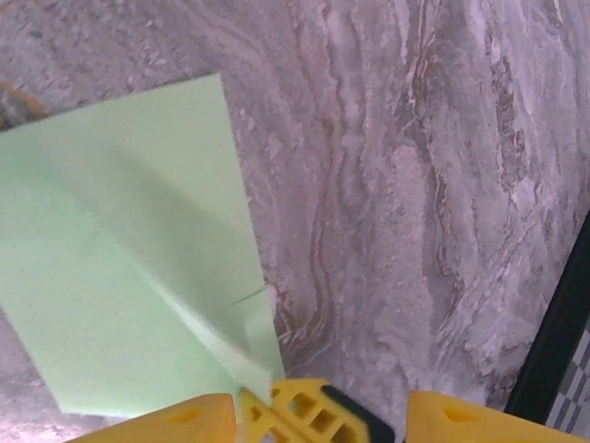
Kindly provide the distance between the point at (490, 398) and the point at (284, 38).
A. 44.0 cm B. 150.6 cm C. 81.4 cm D. 278.7 cm
Answer: A
Work out how far the point at (284, 38) is from the camera's viewpoint.
A. 19.9 cm B. 9.5 cm
Answer: A
Now determine: the point at (373, 10) or the point at (539, 29), which is farther from the camera?
A. the point at (373, 10) B. the point at (539, 29)
Answer: B
Could you check if the point at (321, 316) is closer to the camera than 36 cm?
A. No B. Yes
Answer: B
Estimate the distance from the camera to the point at (393, 328).
A. 10.0 cm B. 5.6 cm C. 31.4 cm D. 17.7 cm
Answer: C
What depth would a depth sensor at the camera report for the point at (490, 398)?
A. 79.3 cm B. 131.1 cm C. 47.9 cm D. 216.7 cm
Answer: C
Camera-to-point at (242, 299) range?
A. 4.7 cm B. 21.7 cm C. 46.7 cm D. 10.1 cm
Answer: B
